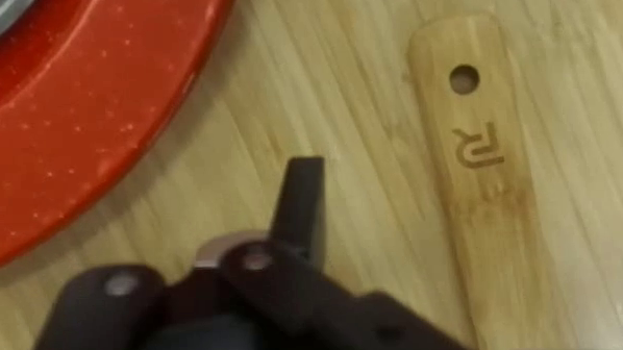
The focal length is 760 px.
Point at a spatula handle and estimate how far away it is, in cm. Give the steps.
Pixel: (486, 183)
Endpoints: (438, 196), (531, 175)
Apparent size = √((531 - 438)² + (196 - 175)²) = 95 px
True size ≈ 2.6 cm
Distance from the camera = focal length · true size / apparent size = 760 · 2.6 / 95 = 20.8 cm
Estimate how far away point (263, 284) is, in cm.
10.8
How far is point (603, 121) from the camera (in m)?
0.214
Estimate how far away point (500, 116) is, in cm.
20.6
